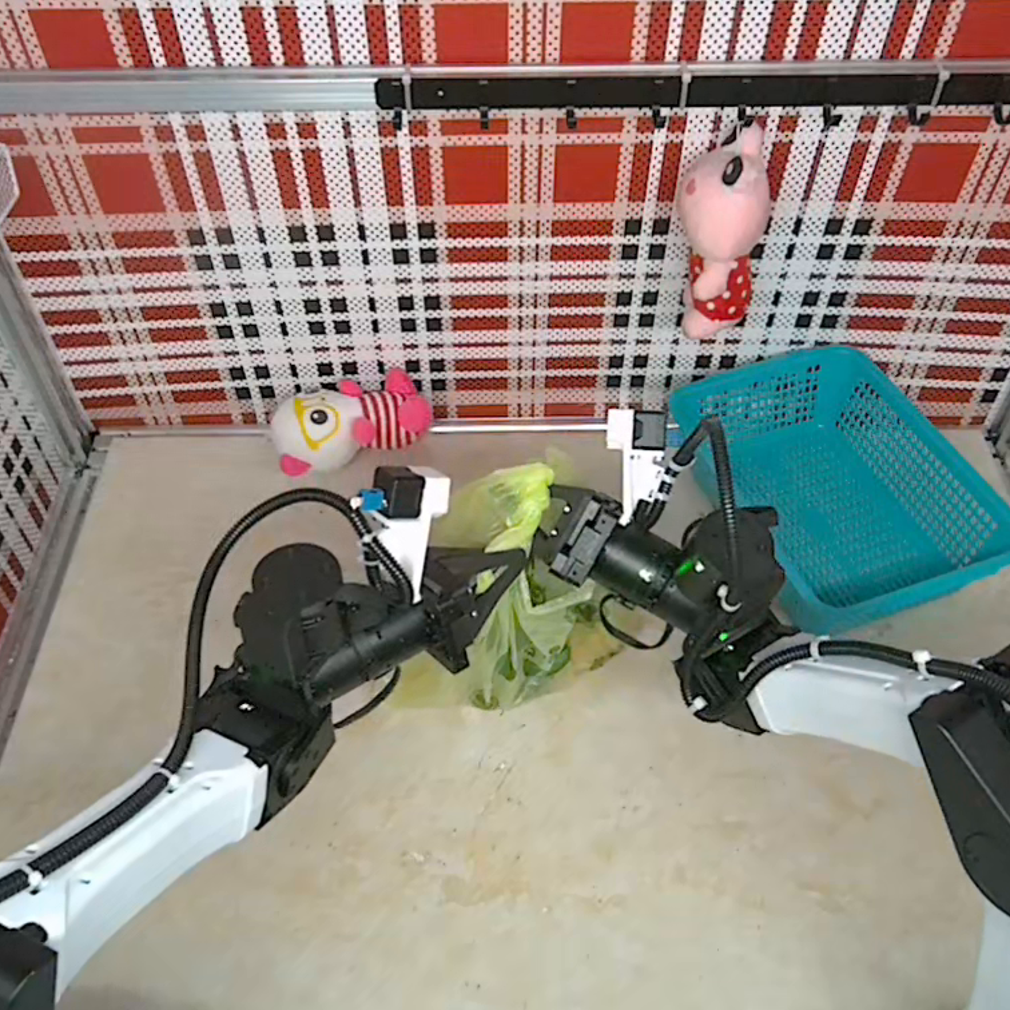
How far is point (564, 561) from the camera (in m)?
0.74
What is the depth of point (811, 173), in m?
1.01
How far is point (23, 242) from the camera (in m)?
1.05
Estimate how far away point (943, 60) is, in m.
0.91
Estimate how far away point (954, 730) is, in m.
0.51
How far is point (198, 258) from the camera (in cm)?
108.8
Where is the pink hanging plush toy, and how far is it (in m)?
(720, 197), 0.923 m
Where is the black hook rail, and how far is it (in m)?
(826, 94), 0.894 m
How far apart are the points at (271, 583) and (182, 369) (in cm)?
68.9
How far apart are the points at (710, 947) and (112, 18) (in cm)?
97.5
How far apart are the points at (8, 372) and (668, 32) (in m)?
0.80
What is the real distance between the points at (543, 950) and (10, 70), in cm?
93.4
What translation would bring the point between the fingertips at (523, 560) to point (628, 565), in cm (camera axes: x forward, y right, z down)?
-0.5, 8.2, 0.4
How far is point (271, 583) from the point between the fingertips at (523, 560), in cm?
21.7
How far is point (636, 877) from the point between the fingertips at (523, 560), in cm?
33.4
